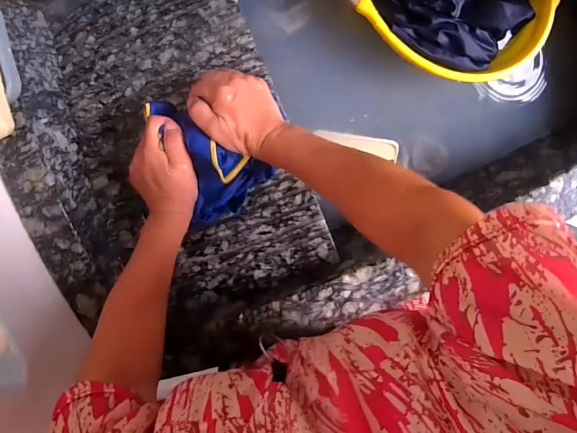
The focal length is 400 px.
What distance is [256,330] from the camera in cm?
46.7

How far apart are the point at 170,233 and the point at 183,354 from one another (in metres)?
0.174

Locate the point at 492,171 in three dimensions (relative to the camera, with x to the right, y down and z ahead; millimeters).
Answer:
(307, -61, 543)

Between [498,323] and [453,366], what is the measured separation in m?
0.035

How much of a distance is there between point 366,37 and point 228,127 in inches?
9.69

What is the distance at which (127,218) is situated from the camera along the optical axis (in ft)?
1.683

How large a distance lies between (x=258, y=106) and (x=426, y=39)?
0.232 metres

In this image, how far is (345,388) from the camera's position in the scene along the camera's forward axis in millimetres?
201

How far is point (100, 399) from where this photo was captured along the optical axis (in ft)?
0.889

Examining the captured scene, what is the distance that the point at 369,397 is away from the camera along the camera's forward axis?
0.651 feet

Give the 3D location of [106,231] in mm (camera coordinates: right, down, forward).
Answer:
(-250, 25, 509)

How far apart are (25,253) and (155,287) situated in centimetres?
18.0

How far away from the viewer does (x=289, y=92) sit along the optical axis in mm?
539

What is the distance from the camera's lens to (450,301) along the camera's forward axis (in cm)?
21.8

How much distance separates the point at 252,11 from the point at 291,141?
24.2cm

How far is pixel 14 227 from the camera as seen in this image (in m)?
0.390

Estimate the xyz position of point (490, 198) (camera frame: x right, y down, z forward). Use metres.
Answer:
(0.268, -0.018, 0.483)

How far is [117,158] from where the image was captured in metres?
0.508
